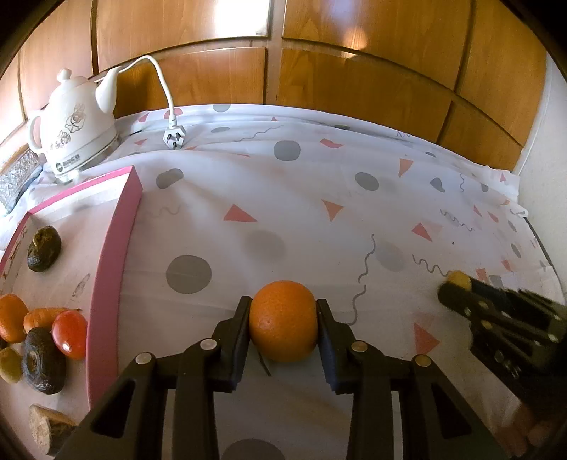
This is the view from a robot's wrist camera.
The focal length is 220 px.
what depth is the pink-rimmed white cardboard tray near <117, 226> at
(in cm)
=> 12.2 cm
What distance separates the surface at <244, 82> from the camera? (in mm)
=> 301 mm
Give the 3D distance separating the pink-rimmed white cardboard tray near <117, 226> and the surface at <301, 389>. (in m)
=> 0.156 m
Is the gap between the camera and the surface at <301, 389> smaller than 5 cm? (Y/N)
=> N
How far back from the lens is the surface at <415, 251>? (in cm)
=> 17.3 cm
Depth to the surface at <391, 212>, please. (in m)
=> 0.205 m
